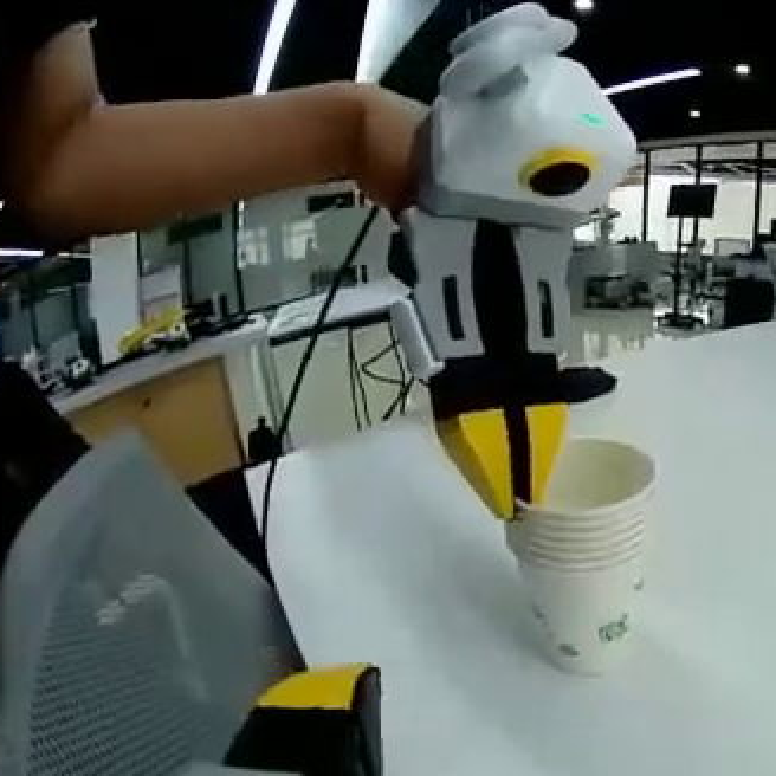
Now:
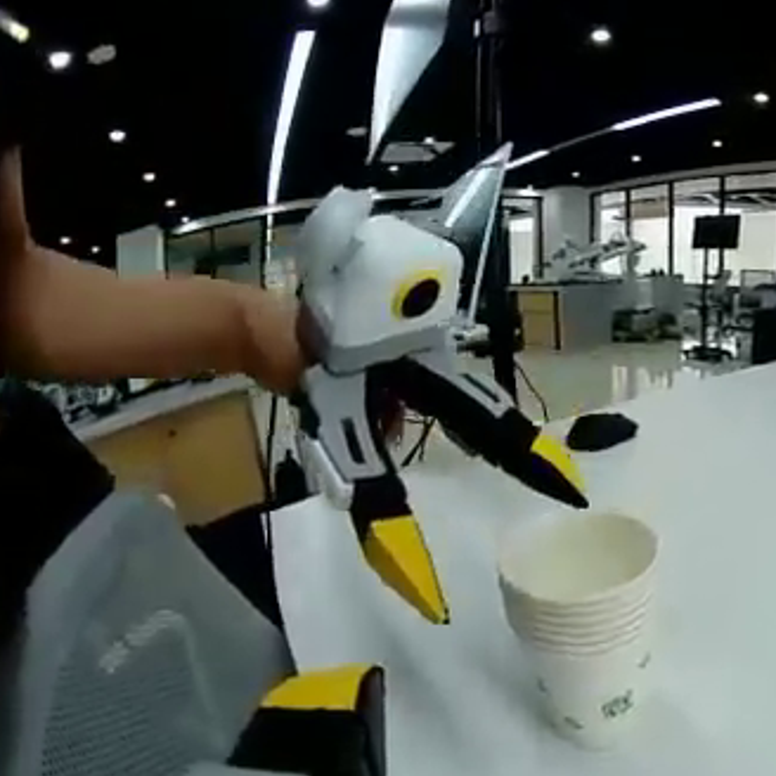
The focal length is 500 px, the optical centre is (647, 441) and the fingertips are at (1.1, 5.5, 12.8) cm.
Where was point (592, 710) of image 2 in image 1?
[589, 634]
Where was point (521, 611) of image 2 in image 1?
[524, 529]
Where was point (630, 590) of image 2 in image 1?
[630, 506]
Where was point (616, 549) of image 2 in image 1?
[617, 468]
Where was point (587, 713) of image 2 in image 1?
[584, 637]
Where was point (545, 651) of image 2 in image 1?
[545, 569]
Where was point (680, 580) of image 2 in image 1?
[665, 519]
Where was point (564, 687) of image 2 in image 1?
[561, 610]
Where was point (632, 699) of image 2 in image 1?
[628, 623]
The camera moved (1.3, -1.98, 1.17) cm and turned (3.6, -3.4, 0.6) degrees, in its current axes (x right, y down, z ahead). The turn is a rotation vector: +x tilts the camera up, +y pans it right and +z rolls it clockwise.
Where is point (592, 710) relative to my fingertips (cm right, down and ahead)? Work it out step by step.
Same point in image 1: (589, 634)
Lens distortion: too large to triangulate
Depth by eye ≈ 22.0 cm
Right of the camera ≈ -2.7 cm
Down from the camera ≈ 13.3 cm
From the fingertips = (right, down, depth) − fingertips = (-2.7, 13.3, 22.0) − (1.1, 5.5, 12.8) = (-3.8, 7.8, 9.2) cm
Is that point where the fingertips would close? no
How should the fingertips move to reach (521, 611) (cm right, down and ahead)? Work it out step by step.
Same point in image 1: (524, 529)
Lens distortion: too large to triangulate
Depth by eye ≈ 19.8 cm
Right of the camera ≈ -5.3 cm
Down from the camera ≈ 7.2 cm
From the fingertips = (right, down, depth) − fingertips = (-5.3, 7.2, 19.8) − (1.1, 5.5, 12.8) = (-6.4, 1.7, 7.0) cm
Is that point where the fingertips would close? no
